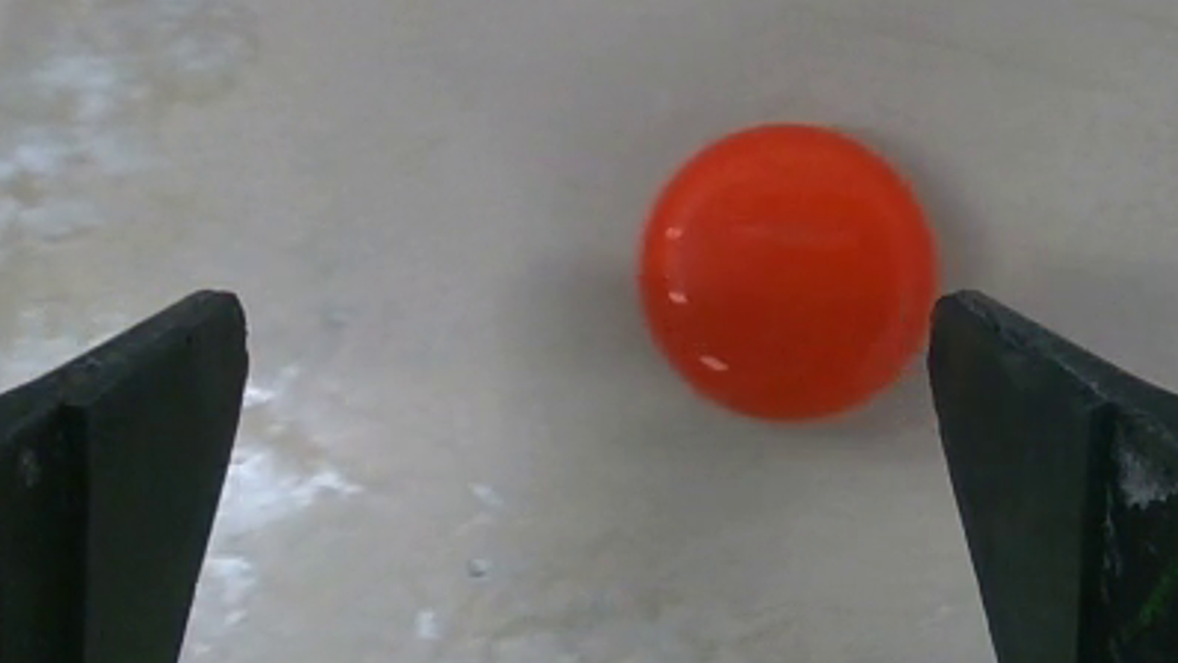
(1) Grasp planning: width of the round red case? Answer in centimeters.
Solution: Looks like 4.8 cm.
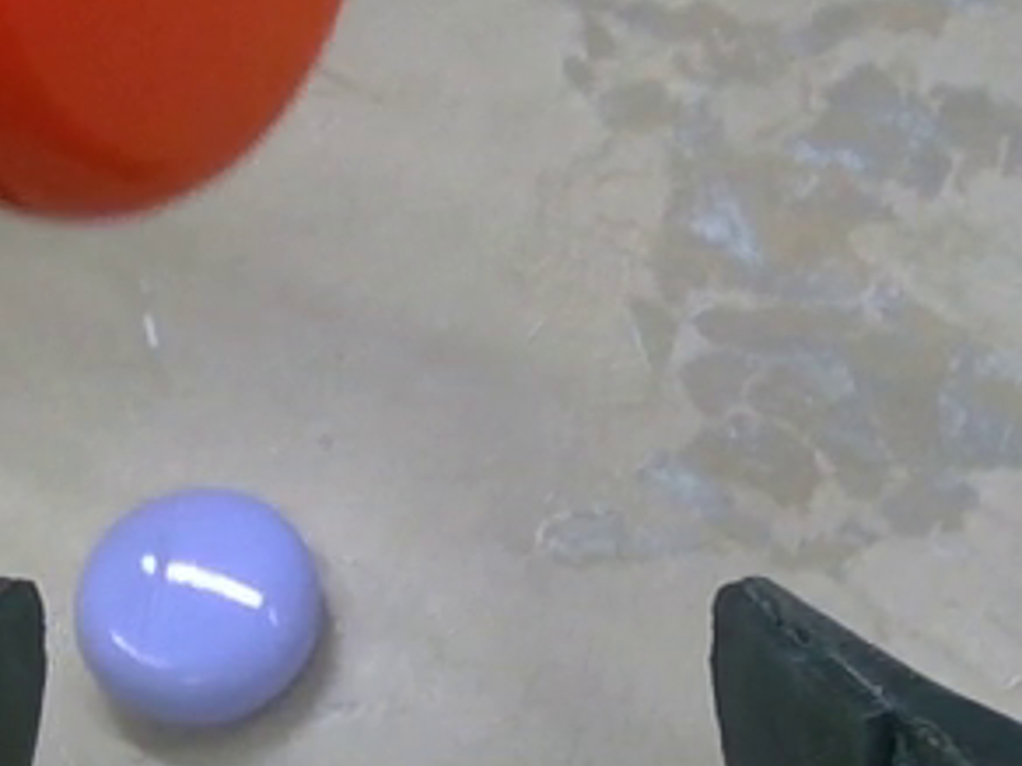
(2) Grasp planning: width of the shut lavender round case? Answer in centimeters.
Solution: Looks like 4.9 cm.
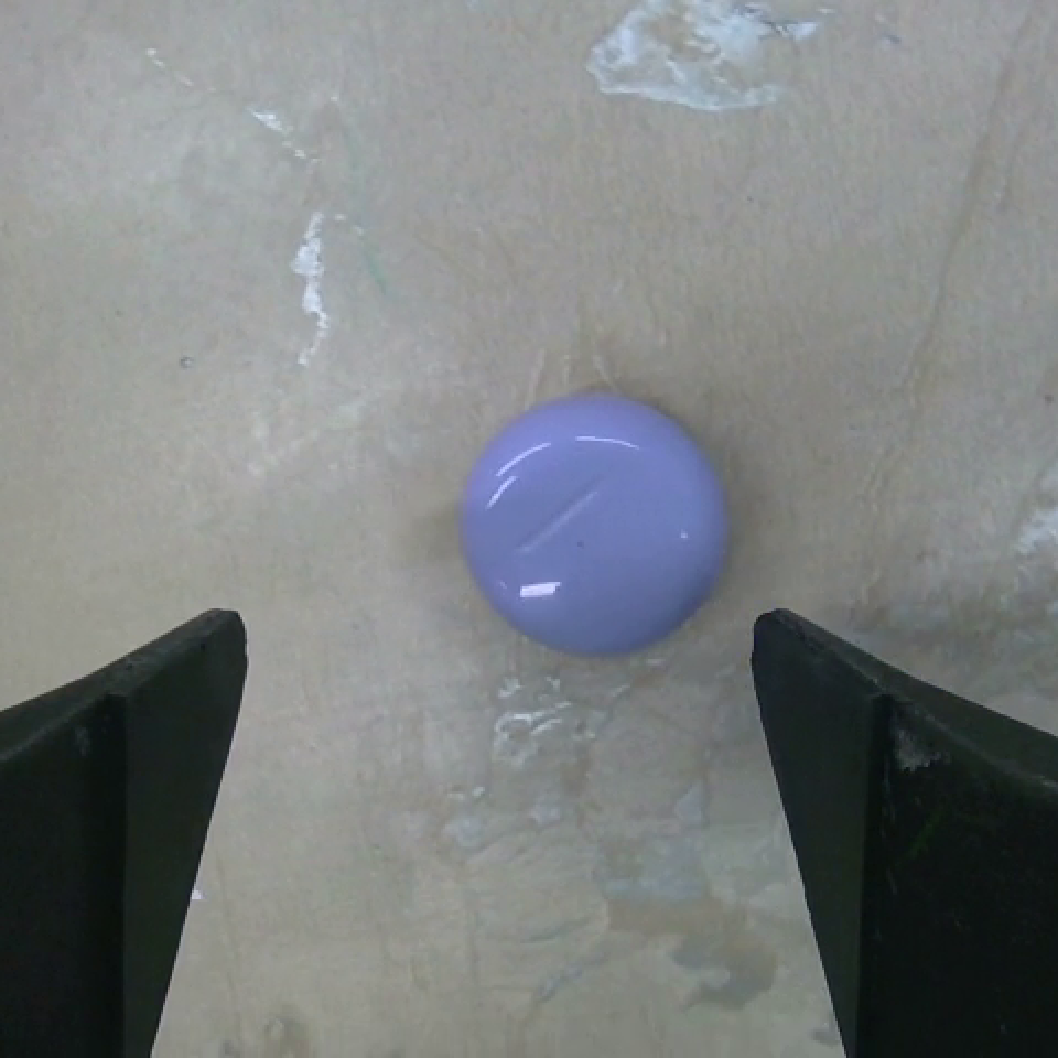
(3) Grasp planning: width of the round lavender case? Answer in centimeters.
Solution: Looks like 4.7 cm.
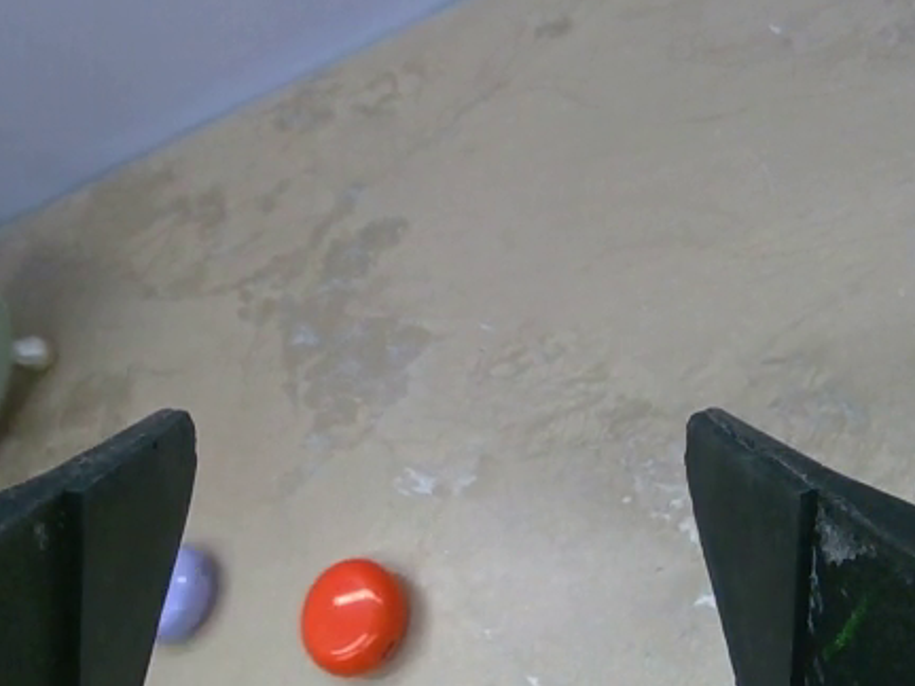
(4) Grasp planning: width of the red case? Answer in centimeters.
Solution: Looks like 4.8 cm.
